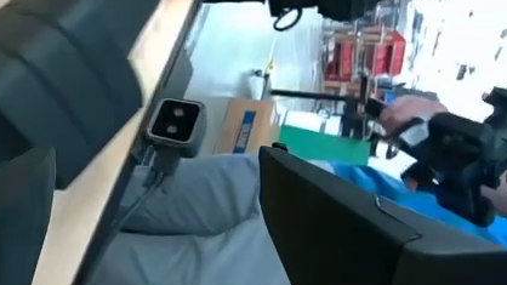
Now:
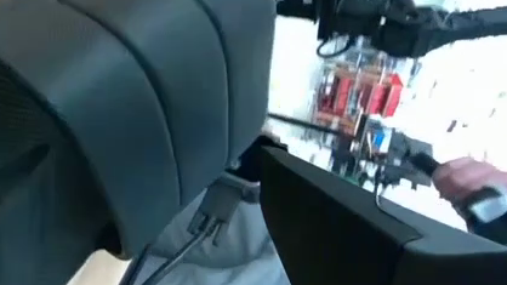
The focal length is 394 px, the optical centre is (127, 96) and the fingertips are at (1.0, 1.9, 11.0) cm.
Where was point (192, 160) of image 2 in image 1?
[89, 123]
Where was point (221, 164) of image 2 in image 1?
[111, 124]
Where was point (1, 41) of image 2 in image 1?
out of view
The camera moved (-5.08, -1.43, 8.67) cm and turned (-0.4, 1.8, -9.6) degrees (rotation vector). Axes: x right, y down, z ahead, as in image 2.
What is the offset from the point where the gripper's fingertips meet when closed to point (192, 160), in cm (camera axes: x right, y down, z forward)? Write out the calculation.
Same point in image 1: (89, 123)
Lens distortion: small
Without the rotation = (89, 123) rotated by (0.4, -1.8, 9.6) degrees = (73, 113)
Parallax in x = 73 - 192 = -119 px
Pixels from centre = 73 - 127 = -54 px
Depth = (focal length * move right - pixels from centre * move ahead) / parallax = (394 * (-5.08) - (-54) * 8.67) / (-119) = (-2001.52 - (-468.18)) / (-119) = -1533.34 / (-119) = 12.9 cm
Right of the camera = (x - centre x) * depth / focal length = (192 - 127) * 12.9 / 394 = 2.1 cm
Down from the camera = (y - centre y) * depth / focal length = (160 - 96) * 12.9 / 394 = 2.1 cm
Offset = (right, down, depth) - fingertips = (2.1, 2.1, 12.9) - (1.0, 1.9, 11.0) = (1.1, 0.2, 1.9) cm
Would the fingertips close on that exact spot? no
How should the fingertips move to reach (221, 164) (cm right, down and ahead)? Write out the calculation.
Same point in image 1: (111, 124)
Lens distortion: small
Without the rotation = (111, 124) rotated by (0.4, -1.8, 9.6) degrees = (94, 117)
Parallax in x = 94 - 221 = -127 px
Pixels from centre = 94 - 127 = -33 px
Depth = (focal length * move right - pixels from centre * move ahead) / parallax = (394 * (-5.08) - (-33) * 8.67) / (-127) = (-2001.52 - (-286.11)) / (-127) = -1715.41 / (-127) = 13.5 cm
Right of the camera = (x - centre x) * depth / focal length = (221 - 127) * 13.5 / 394 = 3.2 cm
Down from the camera = (y - centre y) * depth / focal length = (164 - 96) * 13.5 / 394 = 2.3 cm
Offset = (right, down, depth) - fingertips = (3.2, 2.3, 13.5) - (1.0, 1.9, 11.0) = (2.2, 0.4, 2.5) cm
Would the fingertips close on that exact spot? no
